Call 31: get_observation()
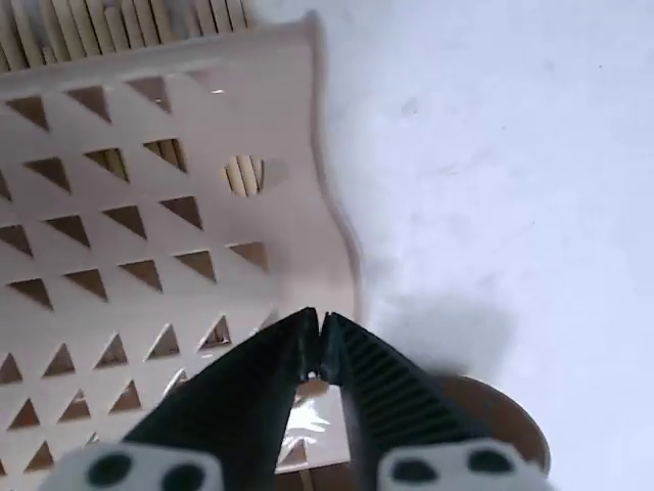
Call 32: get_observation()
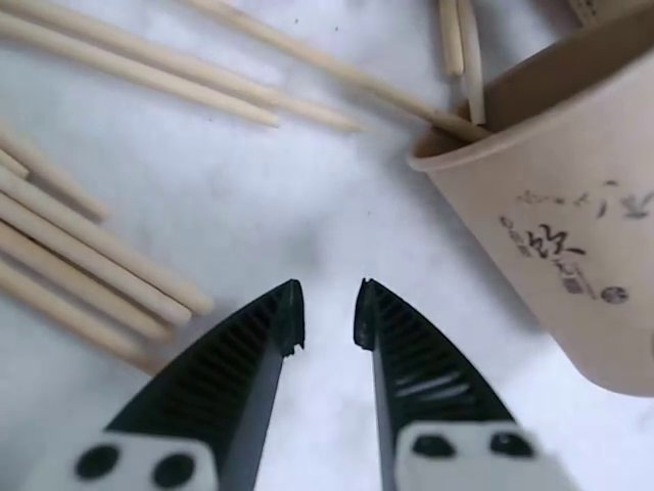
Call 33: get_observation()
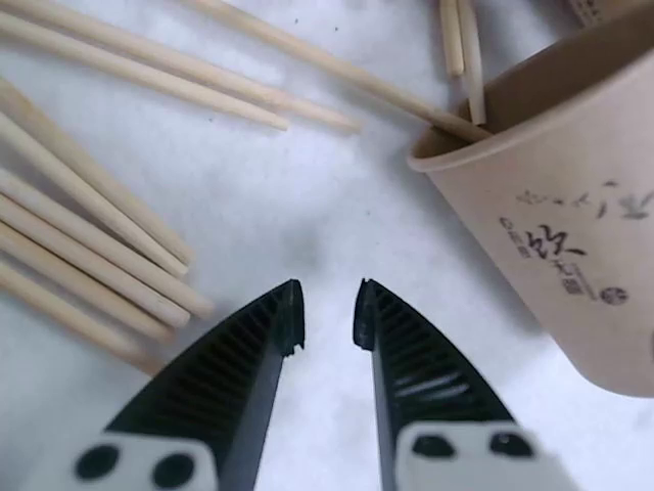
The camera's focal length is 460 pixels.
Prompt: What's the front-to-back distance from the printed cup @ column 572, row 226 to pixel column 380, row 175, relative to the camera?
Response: 0.052 m.

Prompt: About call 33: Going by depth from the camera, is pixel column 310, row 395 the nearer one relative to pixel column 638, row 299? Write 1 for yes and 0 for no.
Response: 0

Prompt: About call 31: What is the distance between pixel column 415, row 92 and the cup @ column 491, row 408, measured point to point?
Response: ~0.156 m

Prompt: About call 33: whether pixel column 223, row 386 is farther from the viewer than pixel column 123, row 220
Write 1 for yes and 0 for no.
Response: 0

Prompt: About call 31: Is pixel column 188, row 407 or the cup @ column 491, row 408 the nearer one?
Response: Pretty sure it's pixel column 188, row 407.

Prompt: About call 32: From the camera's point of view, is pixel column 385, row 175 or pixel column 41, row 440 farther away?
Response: It would be pixel column 385, row 175.

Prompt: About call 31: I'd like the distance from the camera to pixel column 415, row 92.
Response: 0.202 m, roughly.

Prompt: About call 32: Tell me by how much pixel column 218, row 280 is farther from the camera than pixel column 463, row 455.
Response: 0.070 m farther.

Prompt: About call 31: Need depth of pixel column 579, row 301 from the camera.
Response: Approximately 0.250 m.

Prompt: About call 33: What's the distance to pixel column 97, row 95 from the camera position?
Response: 0.140 m, roughly.

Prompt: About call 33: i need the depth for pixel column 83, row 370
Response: Roughly 0.131 m from the viewpoint.

